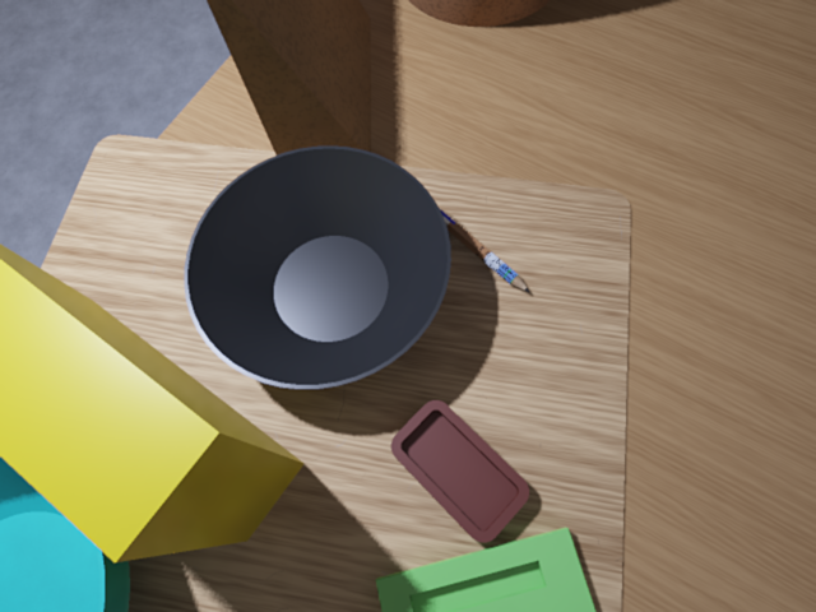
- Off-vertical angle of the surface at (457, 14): 17 deg
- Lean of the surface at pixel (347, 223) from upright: 42 deg
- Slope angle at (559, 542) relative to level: 0 deg
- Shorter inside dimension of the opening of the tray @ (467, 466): 3.4 centimetres
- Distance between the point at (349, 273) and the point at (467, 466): 15.7 centimetres
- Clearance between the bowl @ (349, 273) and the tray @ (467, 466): 4.4 centimetres
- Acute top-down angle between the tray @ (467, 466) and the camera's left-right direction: 45 deg
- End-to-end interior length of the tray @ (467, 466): 7.2 centimetres
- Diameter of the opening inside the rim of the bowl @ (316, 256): 16.7 centimetres
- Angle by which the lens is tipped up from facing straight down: 21 deg
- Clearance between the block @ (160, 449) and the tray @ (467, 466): 5.8 centimetres
